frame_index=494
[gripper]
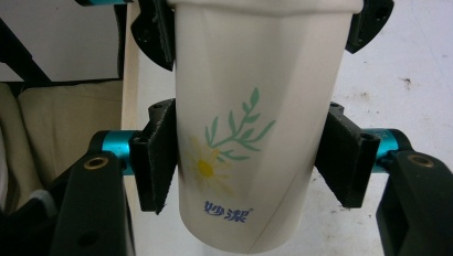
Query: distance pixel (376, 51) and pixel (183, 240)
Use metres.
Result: Looks like 0.255 metres.
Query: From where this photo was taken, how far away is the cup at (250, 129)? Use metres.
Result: 0.062 metres, roughly.
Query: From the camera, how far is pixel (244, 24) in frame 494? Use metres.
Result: It's roughly 0.054 metres from the lens.
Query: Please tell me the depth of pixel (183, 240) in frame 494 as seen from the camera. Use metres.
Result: Approximately 0.175 metres.
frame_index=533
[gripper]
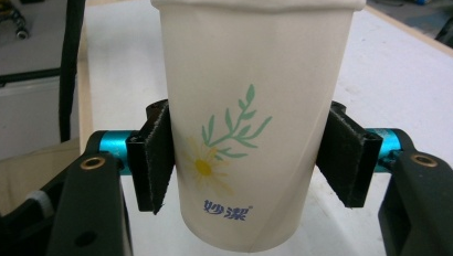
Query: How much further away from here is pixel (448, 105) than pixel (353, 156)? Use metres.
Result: The gap is 0.217 metres.
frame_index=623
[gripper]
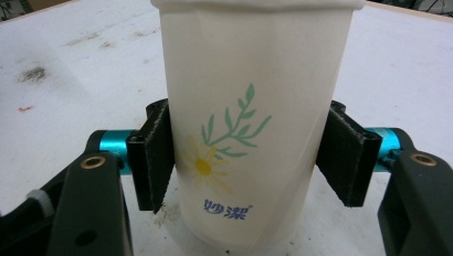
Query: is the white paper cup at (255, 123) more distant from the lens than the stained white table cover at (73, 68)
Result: no
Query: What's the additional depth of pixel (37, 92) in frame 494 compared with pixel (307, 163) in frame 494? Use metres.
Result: That's about 0.248 metres.
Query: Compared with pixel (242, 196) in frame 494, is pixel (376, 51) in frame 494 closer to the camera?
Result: no
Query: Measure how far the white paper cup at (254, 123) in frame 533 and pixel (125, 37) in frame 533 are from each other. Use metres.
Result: Roughly 0.366 metres.
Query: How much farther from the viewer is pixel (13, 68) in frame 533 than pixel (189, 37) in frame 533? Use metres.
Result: Close to 1.236 metres.
